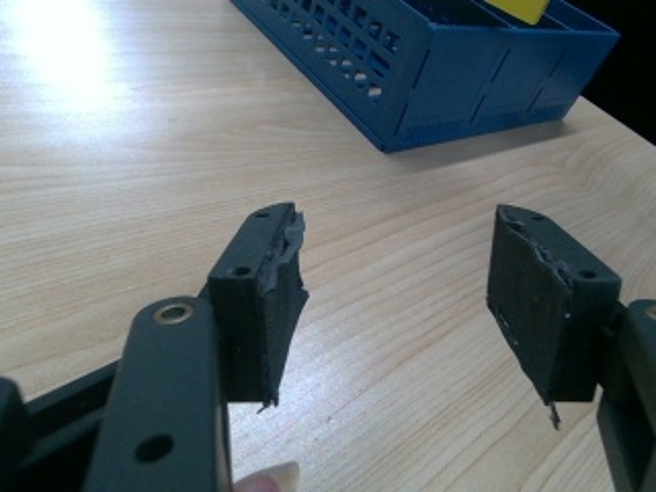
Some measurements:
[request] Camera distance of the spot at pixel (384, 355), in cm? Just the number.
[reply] 19.7
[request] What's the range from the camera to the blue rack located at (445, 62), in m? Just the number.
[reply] 0.272
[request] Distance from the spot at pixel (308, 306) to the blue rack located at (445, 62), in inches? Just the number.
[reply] 7.0
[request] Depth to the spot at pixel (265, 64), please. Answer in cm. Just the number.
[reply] 35.4
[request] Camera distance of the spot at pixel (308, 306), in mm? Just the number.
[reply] 206
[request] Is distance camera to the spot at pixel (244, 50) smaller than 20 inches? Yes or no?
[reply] Yes.
